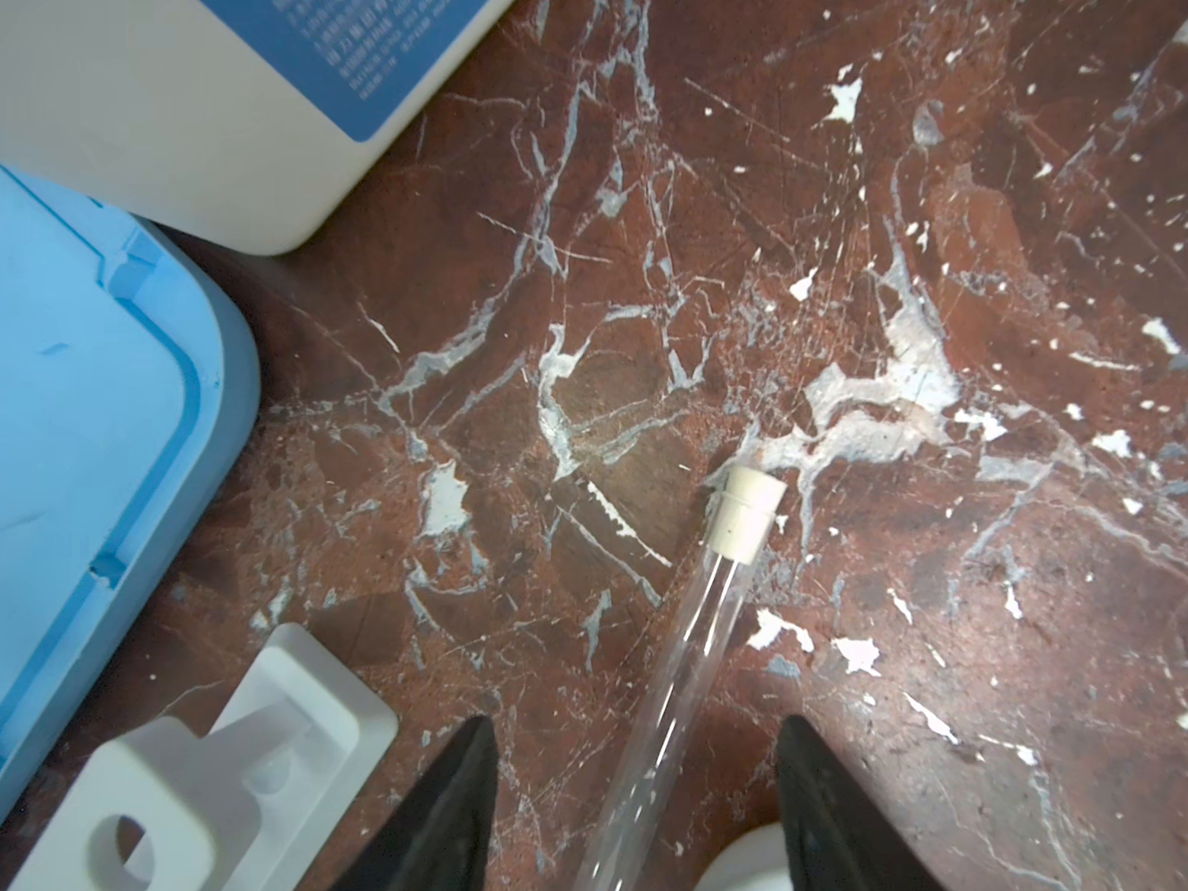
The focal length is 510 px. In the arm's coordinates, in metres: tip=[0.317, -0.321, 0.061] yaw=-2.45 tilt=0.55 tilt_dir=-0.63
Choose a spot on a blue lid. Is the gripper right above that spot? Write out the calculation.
Blue lid: pixel (84, 397)
Spot straight below the gripper: (660, 660)
Gap right in the image ≈ -0.185 m
Gap up in the image ≈ 0.074 m
Image right, in the arm's axes = (cos(yaw), sin(yaw)) = (cos(-2.45), sin(-2.45)) = (-0.770, -0.638)
Image up, in the arm's axes = (-sin(yaw), cos(yaw)) = (0.638, -0.770)
Move = gap right · image right + gap up · image up = -0.185 · (-0.770, -0.638) + 0.074 · (0.638, -0.770) = (0.190, 0.061) m
Goal = tip + move = (0.317, -0.321) + (0.190, 0.061) = (0.507, -0.260) m
Distance to move = √(0.190² + 0.061²) = 0.200 m
Lined up (within 0.02 m)? 0.200 ≥ 0.02, so no
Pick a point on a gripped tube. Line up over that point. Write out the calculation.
Gripped tube: pixel (713, 594)
Spot straight below the gripper: (660, 660)
Gap right in the image ≈ 0.015 m
Gap up in the image ≈ 0.017 m
Image right, in the arm's axes = (cos(yaw), sin(yaw)) = (cos(-2.45), sin(-2.45)) = (-0.770, -0.638)
Image up, in the arm's axes = (-sin(yaw), cos(yaw)) = (0.638, -0.770)
Move = gap right · image right + gap up · image up = 0.015 · (-0.770, -0.638) + 0.017 · (0.638, -0.770) = (-0.001, -0.023) m
Goal = tip + move = (0.317, -0.321) + (-0.001, -0.023) = (0.316, -0.344) m
Distance to move = √((-0.001)² + (-0.023)²) = 0.023 m
Lined up to begin with (within 0.02 m)? 0.023 ≥ 0.02, so no
